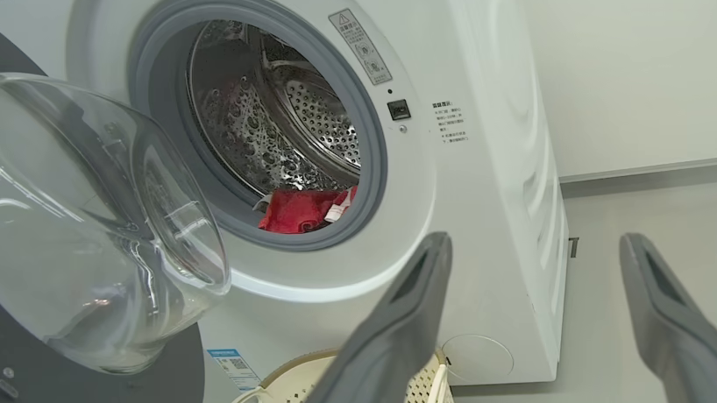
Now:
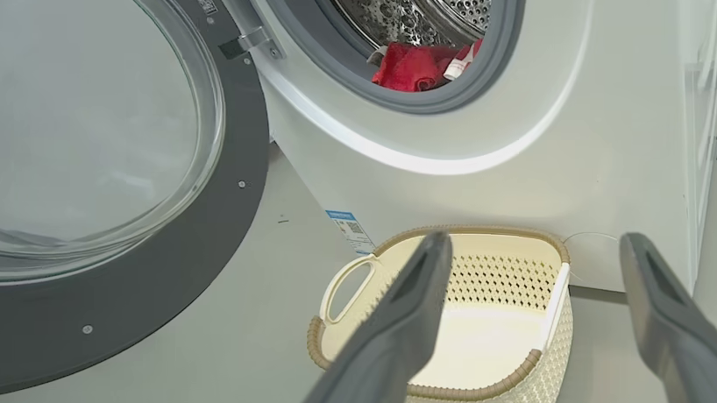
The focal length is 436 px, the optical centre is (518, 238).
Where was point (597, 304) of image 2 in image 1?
[479, 399]
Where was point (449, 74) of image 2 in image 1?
[329, 217]
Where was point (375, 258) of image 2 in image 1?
[263, 389]
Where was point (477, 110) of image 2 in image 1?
[355, 245]
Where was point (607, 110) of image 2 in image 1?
[460, 239]
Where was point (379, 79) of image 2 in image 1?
[265, 224]
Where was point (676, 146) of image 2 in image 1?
[515, 261]
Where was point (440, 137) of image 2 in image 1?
[323, 268]
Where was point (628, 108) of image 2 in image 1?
[474, 236]
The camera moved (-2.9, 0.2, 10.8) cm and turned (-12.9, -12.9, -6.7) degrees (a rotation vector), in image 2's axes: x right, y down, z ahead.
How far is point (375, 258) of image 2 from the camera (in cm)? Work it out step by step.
Match in image 1: (263, 389)
Lens distortion: small
With the camera's turn undone = (263, 389) rotated by (12.9, 12.9, 6.7) degrees = (381, 255)
Parallax in x = 381 - 375 = 6 px, too small to triangulate
Estimated depth ≈ 57.8 cm
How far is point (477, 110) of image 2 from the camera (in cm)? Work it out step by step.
Match in image 1: (355, 245)
Lens distortion: small
With the camera's turn undone = (355, 245) rotated by (12.9, 12.9, 6.7) degrees = (463, 135)
Parallax in y = 135 - 110 = 25 px
Pixels from centre = 135 - 238 = -103 px
Depth = (focal length · move down - pixels from centre · move ahead) / parallax = (436 · 0.2 - (-103) · 10.8) / 25 = (87.2 - (-1112.4)) / 25 = 1199.6 / 25 = 48.0 cm
